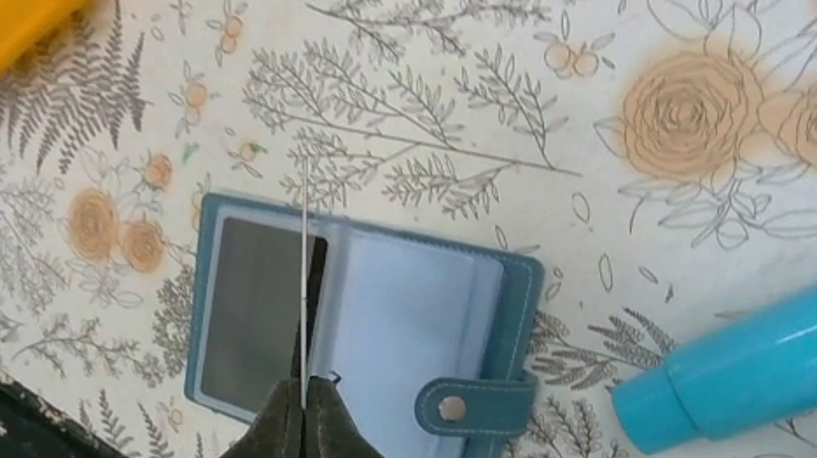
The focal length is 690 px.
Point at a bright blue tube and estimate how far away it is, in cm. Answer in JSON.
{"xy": [795, 357], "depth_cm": 18.9}
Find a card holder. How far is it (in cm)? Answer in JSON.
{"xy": [425, 359], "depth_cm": 26.7}
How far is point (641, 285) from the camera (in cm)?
23.5
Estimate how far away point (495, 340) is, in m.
0.255
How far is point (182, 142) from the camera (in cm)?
33.9
